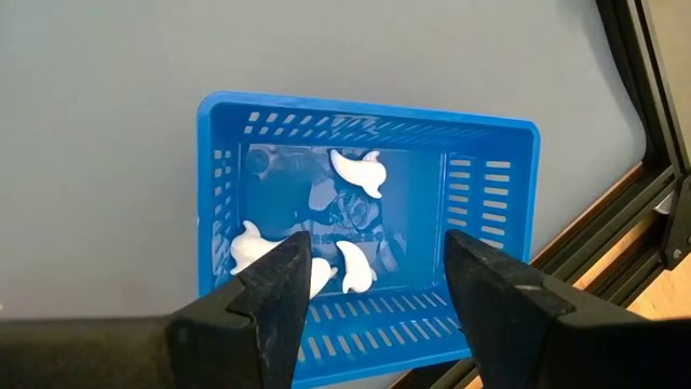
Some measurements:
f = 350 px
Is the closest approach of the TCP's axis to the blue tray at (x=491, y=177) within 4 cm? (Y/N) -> N
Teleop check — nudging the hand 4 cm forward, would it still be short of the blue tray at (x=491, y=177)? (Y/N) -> Y
